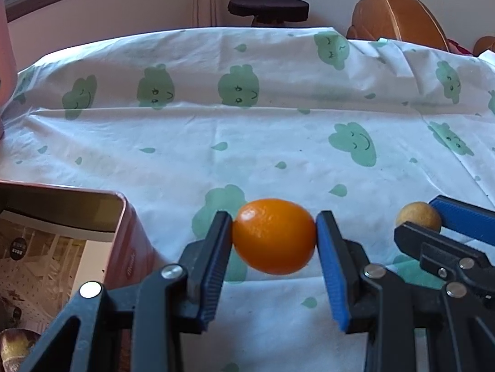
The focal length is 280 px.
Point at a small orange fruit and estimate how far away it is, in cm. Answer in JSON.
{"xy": [275, 232], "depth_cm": 11.1}
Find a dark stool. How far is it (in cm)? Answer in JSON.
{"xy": [270, 10], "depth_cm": 173.9}
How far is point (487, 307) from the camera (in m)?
0.065
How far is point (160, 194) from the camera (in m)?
0.186
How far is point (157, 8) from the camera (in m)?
1.551
